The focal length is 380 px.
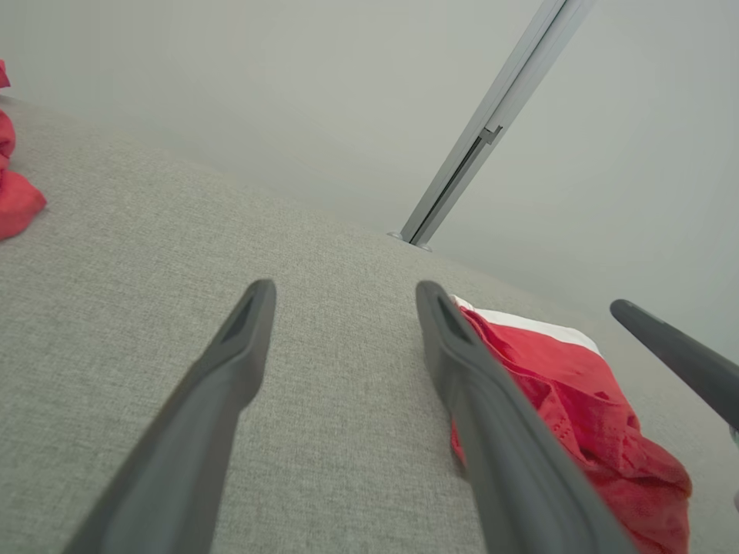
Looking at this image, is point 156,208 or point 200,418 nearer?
point 200,418

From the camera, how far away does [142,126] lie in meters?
0.624

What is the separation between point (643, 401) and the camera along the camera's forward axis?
39.4 cm

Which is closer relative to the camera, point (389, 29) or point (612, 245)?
point (389, 29)

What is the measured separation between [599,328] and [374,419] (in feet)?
1.343

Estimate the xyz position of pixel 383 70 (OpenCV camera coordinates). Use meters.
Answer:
(0.024, -0.330, 0.593)

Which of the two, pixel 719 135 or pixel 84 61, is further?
pixel 719 135

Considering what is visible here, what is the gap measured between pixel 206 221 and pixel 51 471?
0.197 m

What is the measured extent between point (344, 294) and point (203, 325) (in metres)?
0.112

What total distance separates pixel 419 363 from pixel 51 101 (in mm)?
741

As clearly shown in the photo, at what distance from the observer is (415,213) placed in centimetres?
74.6

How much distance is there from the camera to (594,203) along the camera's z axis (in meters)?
0.748

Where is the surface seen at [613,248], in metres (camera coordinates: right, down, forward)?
(0.517, -0.060, 0.807)

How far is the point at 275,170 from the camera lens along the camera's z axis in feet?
2.229

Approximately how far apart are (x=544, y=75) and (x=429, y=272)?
0.447 metres

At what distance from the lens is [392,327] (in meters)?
0.291

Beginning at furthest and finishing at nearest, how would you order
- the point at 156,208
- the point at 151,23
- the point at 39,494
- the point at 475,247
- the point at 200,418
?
the point at 475,247 > the point at 151,23 > the point at 156,208 > the point at 39,494 > the point at 200,418

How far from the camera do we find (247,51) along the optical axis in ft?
1.858

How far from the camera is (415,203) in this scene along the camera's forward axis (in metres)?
0.733

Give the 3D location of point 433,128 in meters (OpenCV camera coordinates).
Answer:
(0.112, -0.258, 0.651)

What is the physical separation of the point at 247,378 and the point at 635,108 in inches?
31.84

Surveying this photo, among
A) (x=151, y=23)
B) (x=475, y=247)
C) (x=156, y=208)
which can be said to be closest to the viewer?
(x=156, y=208)

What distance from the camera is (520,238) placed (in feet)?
2.584
